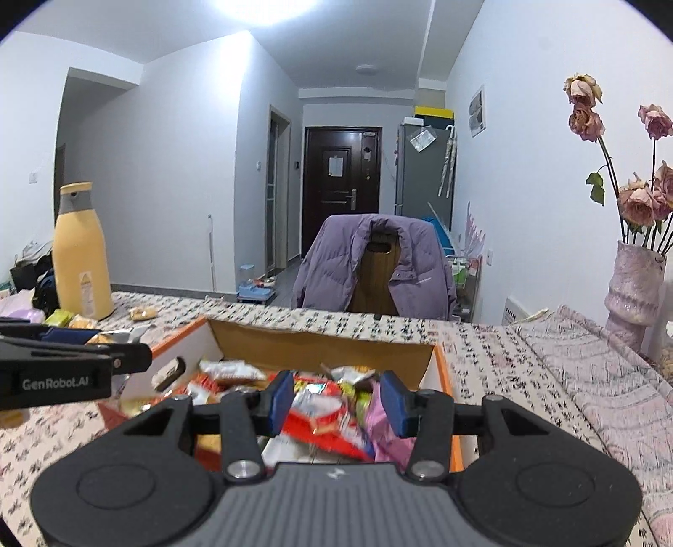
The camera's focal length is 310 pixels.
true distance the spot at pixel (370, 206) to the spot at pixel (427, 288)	370 cm
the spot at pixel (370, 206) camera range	455 cm
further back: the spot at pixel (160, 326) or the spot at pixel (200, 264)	the spot at pixel (200, 264)
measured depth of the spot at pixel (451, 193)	274 cm
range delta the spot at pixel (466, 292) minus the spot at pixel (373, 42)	-44 cm
